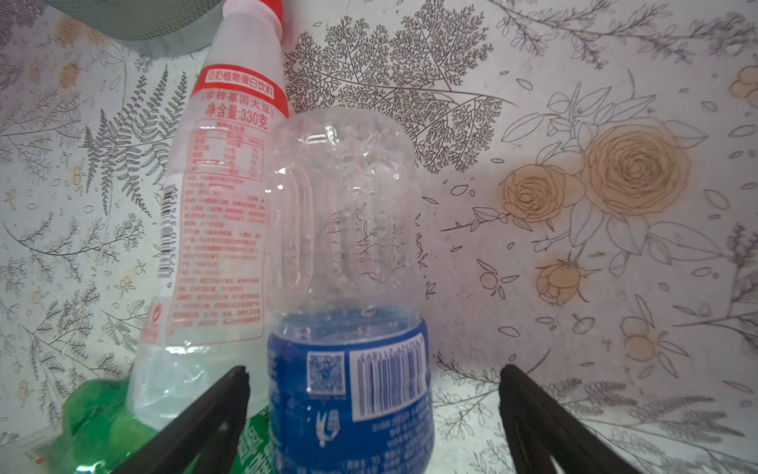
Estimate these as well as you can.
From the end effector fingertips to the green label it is 0.068 m.
